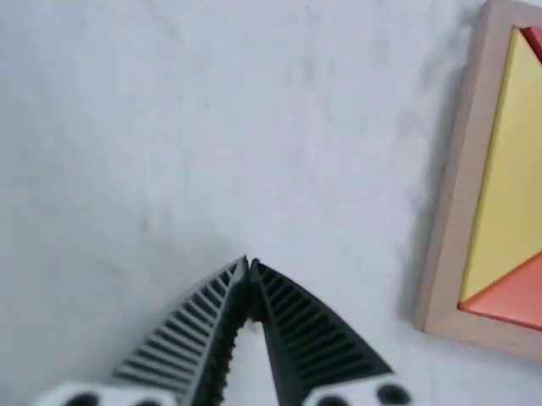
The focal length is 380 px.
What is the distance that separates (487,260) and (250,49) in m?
0.11

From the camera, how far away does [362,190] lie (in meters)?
0.13

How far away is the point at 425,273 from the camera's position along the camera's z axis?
13.0cm

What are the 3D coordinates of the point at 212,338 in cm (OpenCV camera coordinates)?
(-1.4, 3.2, 9.1)

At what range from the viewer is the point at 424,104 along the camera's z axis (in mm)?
135

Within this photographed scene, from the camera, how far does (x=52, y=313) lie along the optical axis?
0.12 metres

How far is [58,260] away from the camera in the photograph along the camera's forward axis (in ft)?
0.42

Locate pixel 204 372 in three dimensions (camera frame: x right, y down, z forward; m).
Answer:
(-0.014, 0.037, 0.083)

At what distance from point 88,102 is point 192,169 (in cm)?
4.2

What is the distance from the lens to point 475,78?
0.440 feet

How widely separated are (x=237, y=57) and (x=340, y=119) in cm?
4.2

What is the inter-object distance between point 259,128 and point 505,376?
0.12 metres

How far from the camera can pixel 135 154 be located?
0.13 m

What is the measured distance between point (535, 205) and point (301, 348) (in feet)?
0.33

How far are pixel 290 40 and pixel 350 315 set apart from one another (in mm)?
98

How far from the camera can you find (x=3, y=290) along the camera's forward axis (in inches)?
4.94

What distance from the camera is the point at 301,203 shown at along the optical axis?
131 mm

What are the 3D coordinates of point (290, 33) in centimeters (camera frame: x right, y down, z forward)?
(0.7, -6.0, 13.5)
